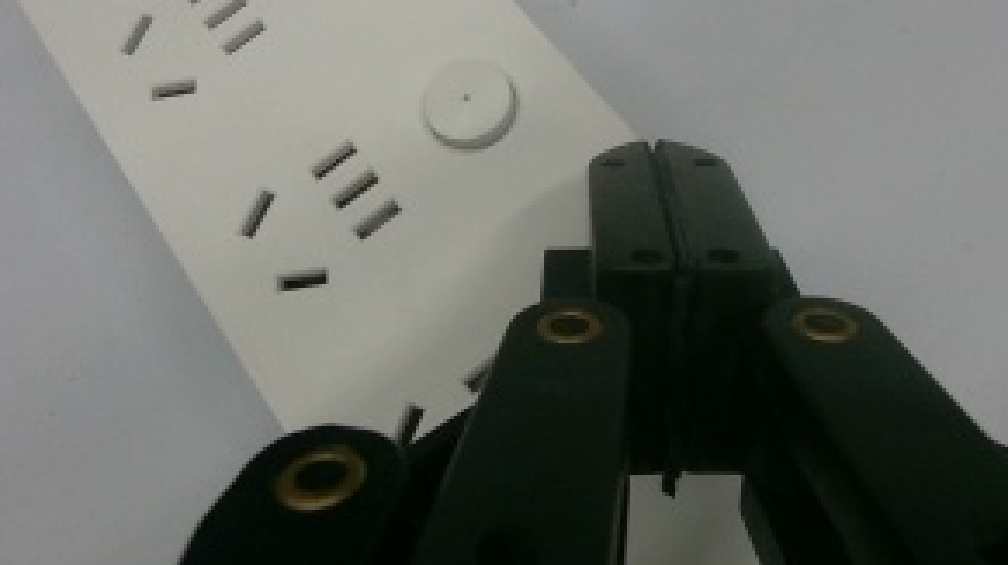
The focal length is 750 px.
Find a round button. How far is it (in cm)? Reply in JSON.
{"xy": [472, 102], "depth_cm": 11.9}
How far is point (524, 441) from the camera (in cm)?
6.1
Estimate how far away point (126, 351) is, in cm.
14.6
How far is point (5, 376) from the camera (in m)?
0.147
